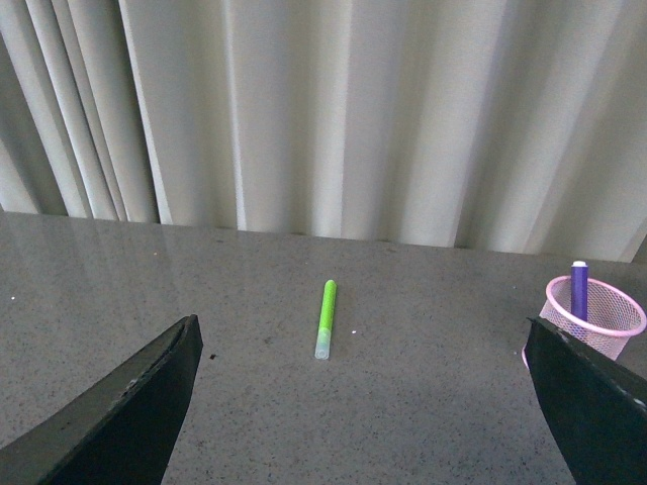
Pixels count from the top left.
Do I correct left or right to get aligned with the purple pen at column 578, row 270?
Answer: Right
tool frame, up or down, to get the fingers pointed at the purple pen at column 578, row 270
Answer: Down
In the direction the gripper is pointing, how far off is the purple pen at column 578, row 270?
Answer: Roughly 28.1 cm
